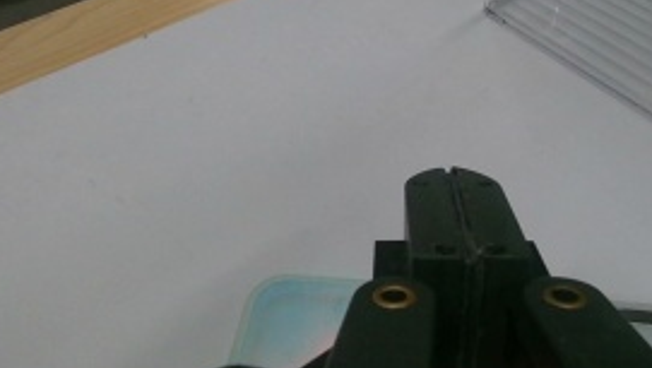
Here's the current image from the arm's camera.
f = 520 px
From the phone seen at (x=282, y=316), how far is the table seen at (x=126, y=193), in m?
About 0.088 m.
How far off is the table seen at (x=126, y=193) from whoever took this picture, in m?
Close to 0.223 m.
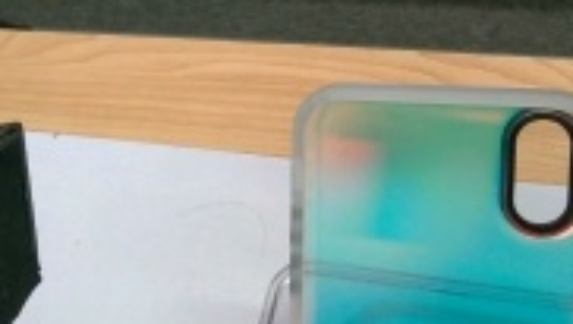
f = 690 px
From the spot at pixel (x=454, y=70), how far is the iridescent phone case seen at (x=445, y=281), in m?
About 0.201 m.
How far off is the spot at pixel (x=454, y=70) from whoever took this picture, in m?
Close to 0.351 m.
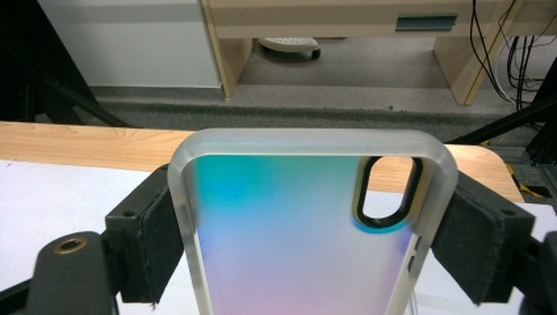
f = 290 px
From the spot at pixel (x=335, y=223), how far is the phone case seen at (x=309, y=230), in m?
About 0.007 m.
How far off is the phone case seen at (x=309, y=230) from whoever took this picture, in m?
Close to 0.076 m.
